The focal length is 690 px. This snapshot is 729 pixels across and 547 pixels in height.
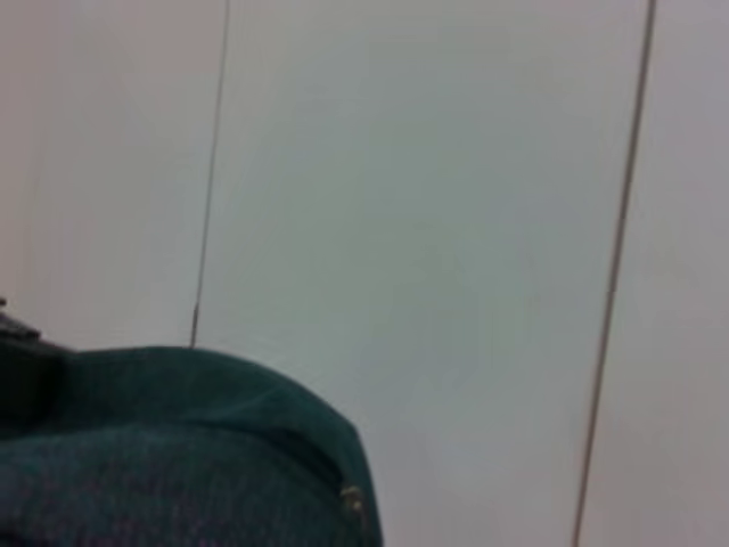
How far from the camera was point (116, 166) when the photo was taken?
73.0 cm

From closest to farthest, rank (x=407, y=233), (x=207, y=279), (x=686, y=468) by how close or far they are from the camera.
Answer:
(x=686, y=468)
(x=407, y=233)
(x=207, y=279)

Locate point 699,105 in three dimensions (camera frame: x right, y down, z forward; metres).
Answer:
(0.173, -0.090, 0.367)

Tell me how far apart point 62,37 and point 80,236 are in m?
0.242

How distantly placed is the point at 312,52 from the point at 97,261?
0.359 metres

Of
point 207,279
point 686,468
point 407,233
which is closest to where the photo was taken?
point 686,468

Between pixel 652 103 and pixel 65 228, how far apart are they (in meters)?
0.656

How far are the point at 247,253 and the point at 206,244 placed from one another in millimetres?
58

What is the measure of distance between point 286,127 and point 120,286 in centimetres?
27.9

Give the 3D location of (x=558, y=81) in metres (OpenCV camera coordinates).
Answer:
(0.111, -0.116, 0.414)

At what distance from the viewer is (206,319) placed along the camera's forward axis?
0.624 metres

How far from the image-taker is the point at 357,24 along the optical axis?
1.698 ft

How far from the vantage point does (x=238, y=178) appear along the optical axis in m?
0.601

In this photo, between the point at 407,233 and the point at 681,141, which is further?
the point at 407,233

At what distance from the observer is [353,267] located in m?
0.513

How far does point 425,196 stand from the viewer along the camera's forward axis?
1.549 feet

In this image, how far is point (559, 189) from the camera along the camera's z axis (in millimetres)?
411

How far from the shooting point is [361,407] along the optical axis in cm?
50.4

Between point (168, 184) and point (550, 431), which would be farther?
point (168, 184)

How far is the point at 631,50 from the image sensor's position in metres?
0.389

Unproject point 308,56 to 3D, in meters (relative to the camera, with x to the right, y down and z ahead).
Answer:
(-0.051, -0.175, 0.550)

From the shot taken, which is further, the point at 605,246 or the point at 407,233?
the point at 407,233

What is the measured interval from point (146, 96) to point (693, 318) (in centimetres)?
55.4
